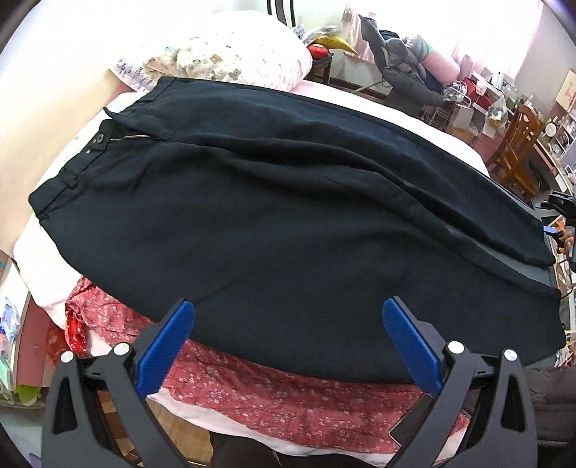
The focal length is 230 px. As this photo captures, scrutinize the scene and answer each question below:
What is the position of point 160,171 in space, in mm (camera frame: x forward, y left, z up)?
(216, 139, 68)

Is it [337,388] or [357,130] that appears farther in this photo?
[337,388]

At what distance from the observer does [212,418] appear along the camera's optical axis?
1.037 feet

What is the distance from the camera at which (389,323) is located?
0.10m

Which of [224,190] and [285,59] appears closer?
[224,190]

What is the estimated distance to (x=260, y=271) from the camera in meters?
0.17

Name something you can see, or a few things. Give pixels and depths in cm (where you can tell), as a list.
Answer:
- grey board (551, 268)
- wooden chair (518, 152)
- patterned pillow (230, 56): 56.2 cm

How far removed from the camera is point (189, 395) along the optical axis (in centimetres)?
31.9

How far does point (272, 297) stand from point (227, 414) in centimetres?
34.2

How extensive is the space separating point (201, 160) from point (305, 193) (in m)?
0.12

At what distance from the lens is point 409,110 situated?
1.25 metres

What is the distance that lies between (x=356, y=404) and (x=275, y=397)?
0.18 meters

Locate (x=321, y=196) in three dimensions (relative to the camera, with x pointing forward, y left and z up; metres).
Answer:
(0.220, -0.032, 0.037)

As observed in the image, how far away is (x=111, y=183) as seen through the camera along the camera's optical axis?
205 mm

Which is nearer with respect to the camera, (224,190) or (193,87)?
(224,190)

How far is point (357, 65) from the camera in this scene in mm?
1721

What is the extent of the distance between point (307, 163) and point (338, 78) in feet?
7.62

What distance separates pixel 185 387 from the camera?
12.87 inches
